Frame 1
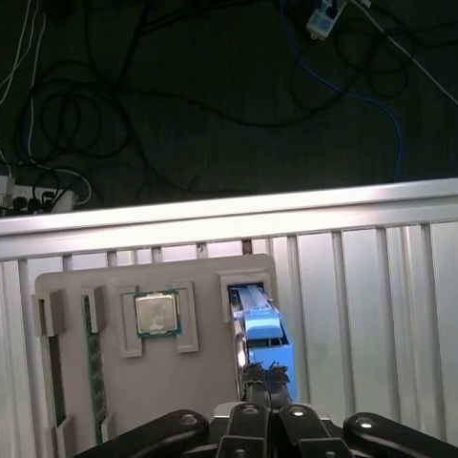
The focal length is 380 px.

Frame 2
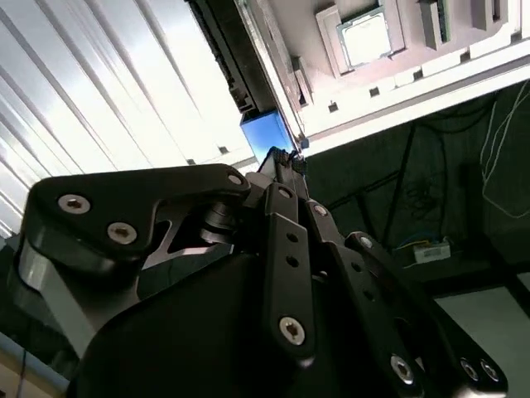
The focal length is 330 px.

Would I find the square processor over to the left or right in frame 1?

left

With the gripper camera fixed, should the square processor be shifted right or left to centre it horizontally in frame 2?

left

